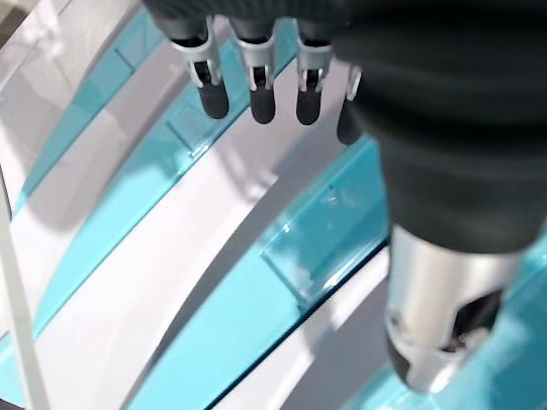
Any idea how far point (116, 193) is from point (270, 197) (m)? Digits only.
0.147
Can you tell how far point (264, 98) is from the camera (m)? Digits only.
0.161
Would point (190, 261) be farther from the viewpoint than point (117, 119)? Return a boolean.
False
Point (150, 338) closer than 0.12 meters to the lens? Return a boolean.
False
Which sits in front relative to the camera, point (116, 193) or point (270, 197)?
point (270, 197)
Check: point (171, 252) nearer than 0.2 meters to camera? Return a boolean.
False
